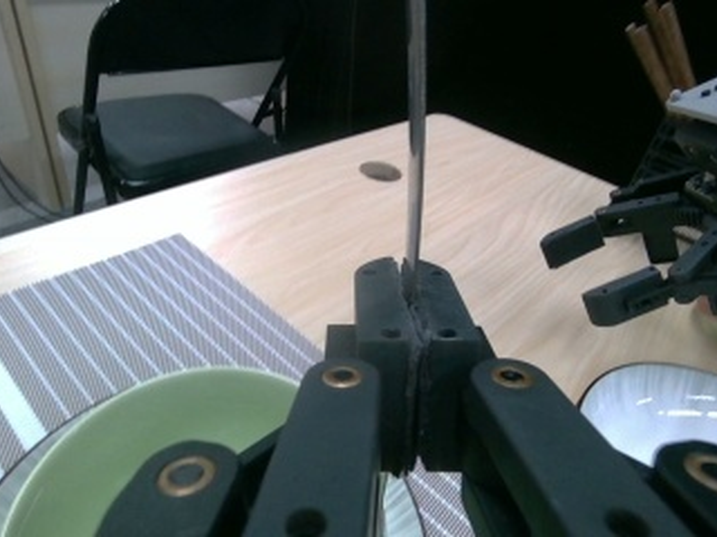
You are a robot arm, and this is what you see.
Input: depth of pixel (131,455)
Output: Approximately 18.5 cm
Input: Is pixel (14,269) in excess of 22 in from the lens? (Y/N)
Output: N
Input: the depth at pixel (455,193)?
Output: Approximately 54.0 cm
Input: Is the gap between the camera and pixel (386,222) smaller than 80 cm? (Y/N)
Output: Y
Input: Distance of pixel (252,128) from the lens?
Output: Approximately 115.1 cm
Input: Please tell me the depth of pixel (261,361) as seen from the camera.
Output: Approximately 30.7 cm
